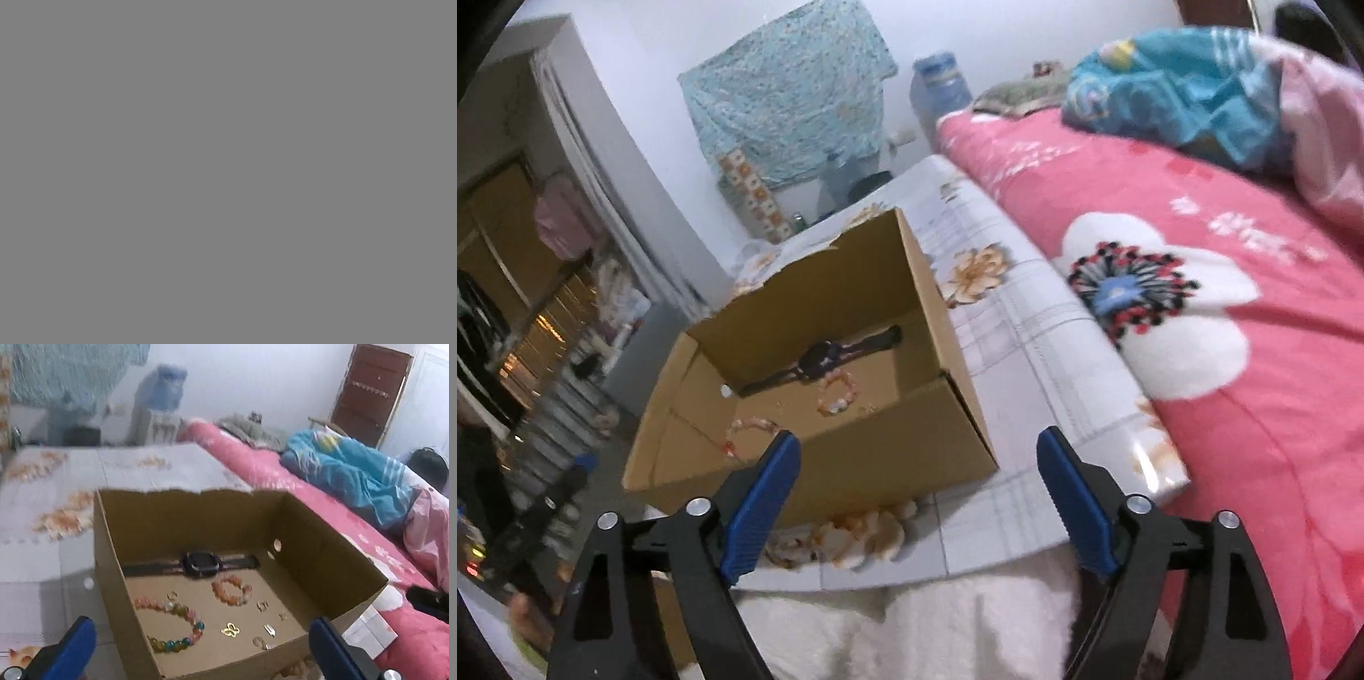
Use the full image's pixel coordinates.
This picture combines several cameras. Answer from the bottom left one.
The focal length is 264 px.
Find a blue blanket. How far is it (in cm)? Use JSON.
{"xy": [350, 474], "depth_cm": 70.8}
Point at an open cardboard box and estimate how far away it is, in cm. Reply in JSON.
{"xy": [328, 555], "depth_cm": 34.8}
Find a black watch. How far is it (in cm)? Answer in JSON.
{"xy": [199, 561], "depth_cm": 37.2}
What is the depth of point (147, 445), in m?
2.001
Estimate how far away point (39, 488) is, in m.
0.448
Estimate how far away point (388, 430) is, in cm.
201.4
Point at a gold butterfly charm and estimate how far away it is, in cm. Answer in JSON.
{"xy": [230, 630], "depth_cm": 30.6}
